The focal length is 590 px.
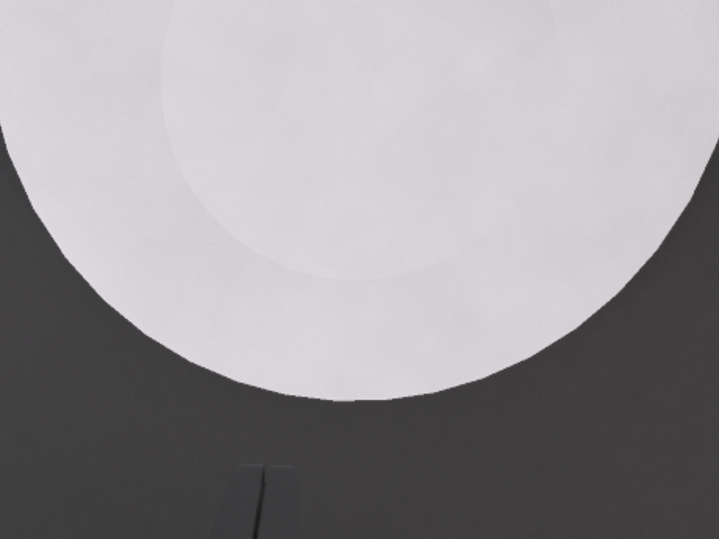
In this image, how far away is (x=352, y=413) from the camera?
280 millimetres

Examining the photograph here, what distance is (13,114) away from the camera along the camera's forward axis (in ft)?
0.631

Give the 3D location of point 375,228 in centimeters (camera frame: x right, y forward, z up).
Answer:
(0.6, 23.2, 1.6)

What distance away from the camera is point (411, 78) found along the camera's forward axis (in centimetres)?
20.6

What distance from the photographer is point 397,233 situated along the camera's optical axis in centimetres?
23.3

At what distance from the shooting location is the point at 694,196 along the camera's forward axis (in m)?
0.236

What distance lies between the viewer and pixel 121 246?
0.722ft

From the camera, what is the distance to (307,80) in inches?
8.04

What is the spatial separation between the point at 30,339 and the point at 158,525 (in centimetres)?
12.5

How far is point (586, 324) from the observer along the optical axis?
0.261 metres

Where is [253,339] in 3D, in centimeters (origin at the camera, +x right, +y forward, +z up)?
(-4.3, 24.2, -2.9)
